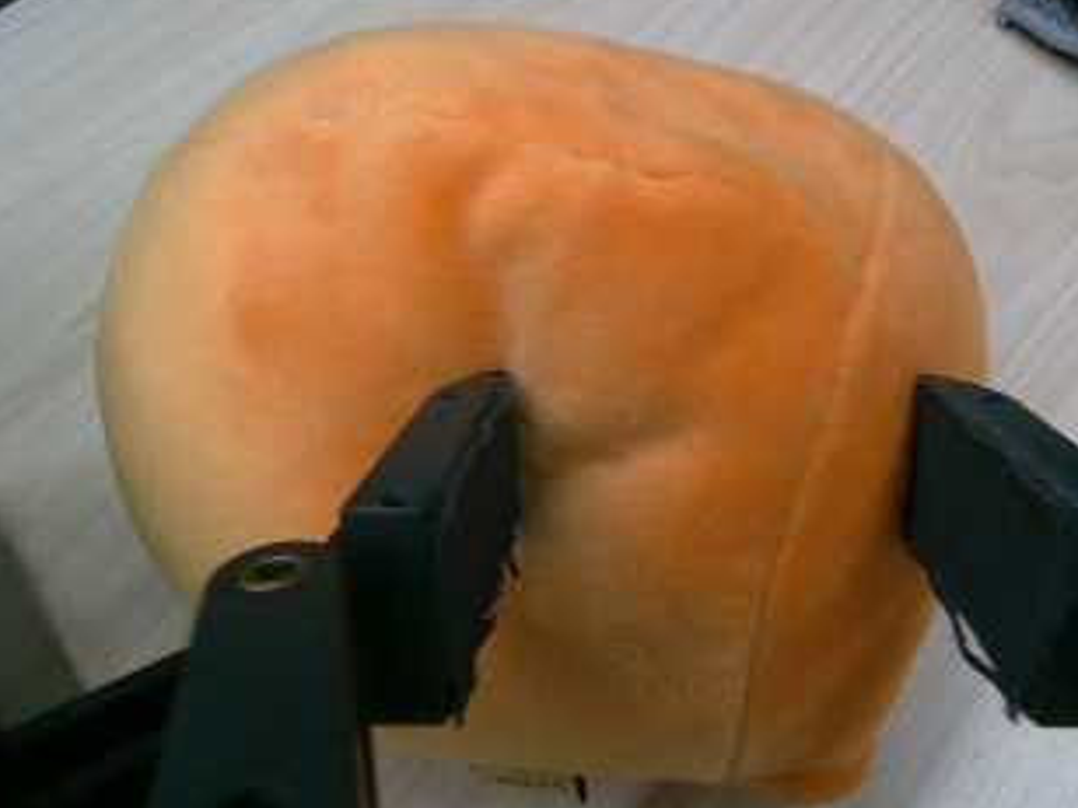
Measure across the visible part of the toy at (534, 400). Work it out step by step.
Actual span ≈ 10.7 cm
Edge pixels: (101, 305), (901, 482)
Apparent span = √((901 - 101)² + (482 - 305)²) = 819 px
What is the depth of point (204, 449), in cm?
9.5
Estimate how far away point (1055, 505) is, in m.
0.068
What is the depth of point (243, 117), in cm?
9.6
